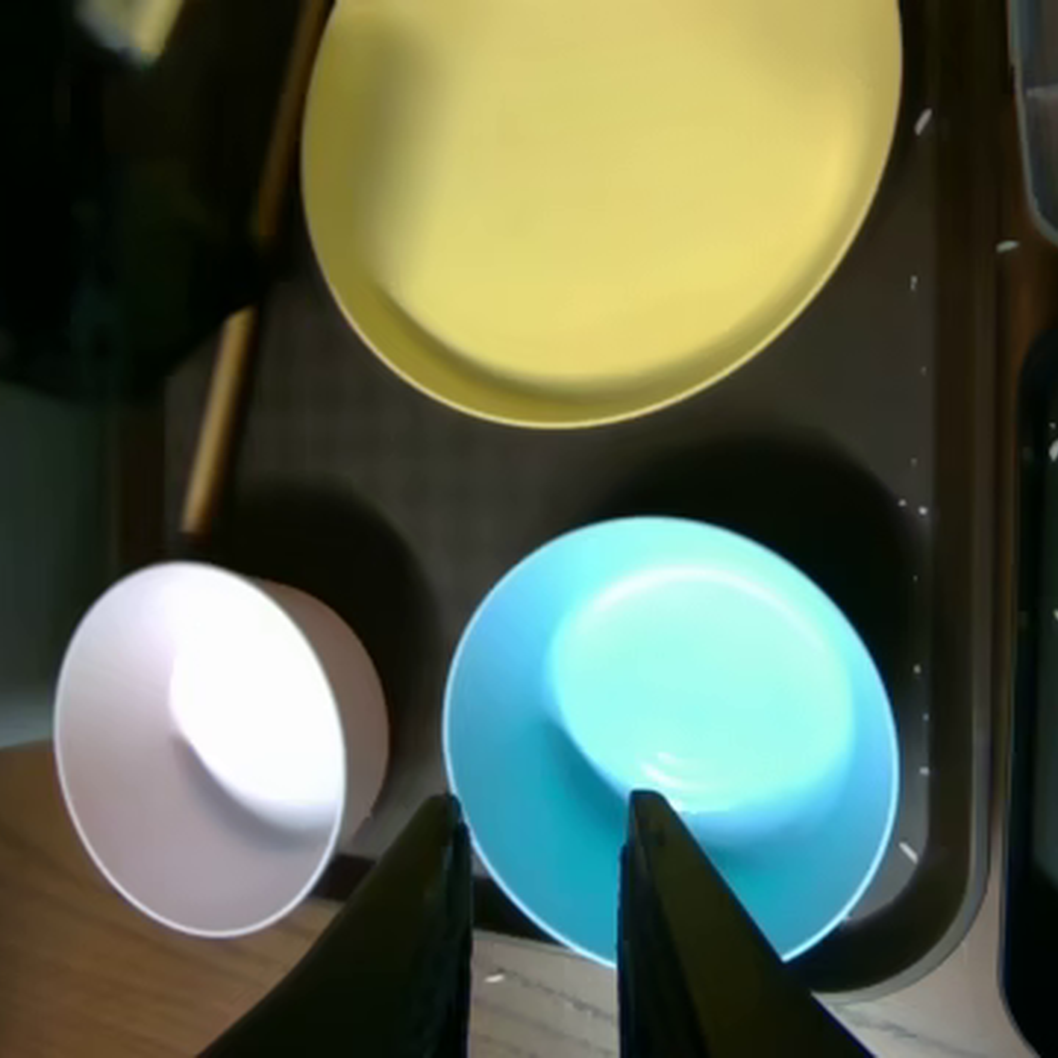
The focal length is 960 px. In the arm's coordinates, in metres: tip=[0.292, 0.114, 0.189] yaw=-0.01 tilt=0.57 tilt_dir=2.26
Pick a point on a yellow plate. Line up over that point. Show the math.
Yellow plate: pixel (595, 163)
Where the gripper would land: (793, 650)
Error right in the picture ≈ -0.061 m
Error up in the picture ≈ 0.147 m
Picture right, in the arm's axes = (cos(yaw), sin(yaw)) = (cos(-0.01), sin(-0.01)) = (1.000, -0.010)
Picture up, in the arm's axes = (-sin(yaw), cos(yaw)) = (0.010, 1.000)
Move = error right × picture right + error up × picture up = -0.061 × (1.000, -0.010) + 0.147 × (0.010, 1.000) = (-0.060, 0.148) m
Goal = tip + move = (0.292, 0.114) + (-0.060, 0.148) = (0.232, 0.262) m
Length of the move = √((-0.060)² + 0.148²) = 0.160 m
Lined up already (within 0.02 m)? 0.160 ≥ 0.02, so no
